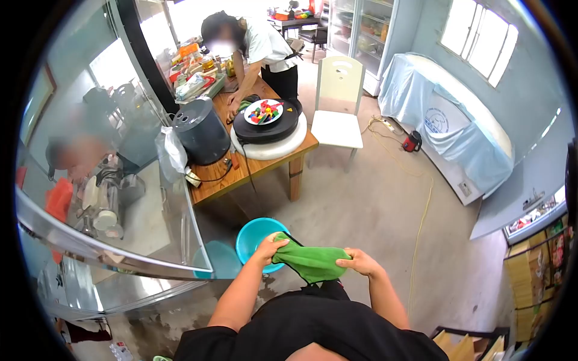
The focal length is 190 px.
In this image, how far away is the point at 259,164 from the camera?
86.6 centimetres

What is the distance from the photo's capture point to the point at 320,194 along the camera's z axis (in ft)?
5.18

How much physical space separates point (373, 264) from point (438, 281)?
4.214 ft

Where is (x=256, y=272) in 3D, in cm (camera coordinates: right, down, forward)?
(-11.3, 24.0, 45.8)

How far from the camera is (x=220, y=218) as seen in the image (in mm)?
994

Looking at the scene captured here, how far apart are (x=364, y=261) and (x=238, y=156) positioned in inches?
29.34

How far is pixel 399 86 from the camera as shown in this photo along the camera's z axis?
1.55 metres

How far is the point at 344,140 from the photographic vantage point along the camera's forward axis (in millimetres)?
1286

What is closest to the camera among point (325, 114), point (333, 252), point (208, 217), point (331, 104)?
point (333, 252)

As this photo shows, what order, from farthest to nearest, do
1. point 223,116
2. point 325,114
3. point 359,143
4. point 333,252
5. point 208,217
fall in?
point 325,114, point 359,143, point 223,116, point 208,217, point 333,252

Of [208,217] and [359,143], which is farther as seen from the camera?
[359,143]

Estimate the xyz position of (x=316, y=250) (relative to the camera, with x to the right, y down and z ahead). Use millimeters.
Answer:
(55, 186, 500)

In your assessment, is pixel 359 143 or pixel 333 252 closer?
pixel 333 252

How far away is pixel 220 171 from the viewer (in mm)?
858

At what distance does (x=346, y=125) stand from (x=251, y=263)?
4.192ft

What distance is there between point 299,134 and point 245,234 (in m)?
0.68

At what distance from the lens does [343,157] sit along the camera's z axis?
1644 millimetres

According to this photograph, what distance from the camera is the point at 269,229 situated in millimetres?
1141

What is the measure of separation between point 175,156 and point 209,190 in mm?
241

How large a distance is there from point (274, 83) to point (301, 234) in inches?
46.26

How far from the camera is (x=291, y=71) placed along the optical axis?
44.74 inches

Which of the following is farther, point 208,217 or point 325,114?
point 325,114

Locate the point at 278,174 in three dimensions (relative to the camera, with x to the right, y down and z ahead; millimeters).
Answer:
(-150, -80, 1444)
